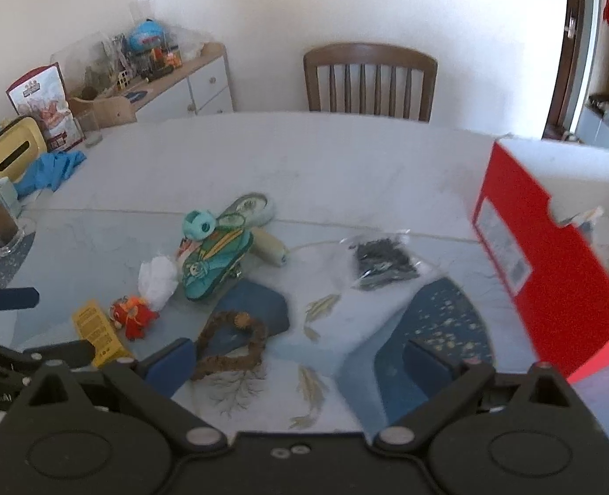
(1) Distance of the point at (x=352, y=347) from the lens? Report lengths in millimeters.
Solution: 249 mm.
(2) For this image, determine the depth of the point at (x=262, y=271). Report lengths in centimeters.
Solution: 31.1 cm.
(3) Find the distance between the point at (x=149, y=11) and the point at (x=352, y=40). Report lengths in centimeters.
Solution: 81.9 cm.
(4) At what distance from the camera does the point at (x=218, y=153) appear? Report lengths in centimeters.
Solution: 48.6 cm.
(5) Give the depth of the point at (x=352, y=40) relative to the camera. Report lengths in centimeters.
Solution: 99.3 cm.
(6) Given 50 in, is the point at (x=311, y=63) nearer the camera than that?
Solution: Yep.
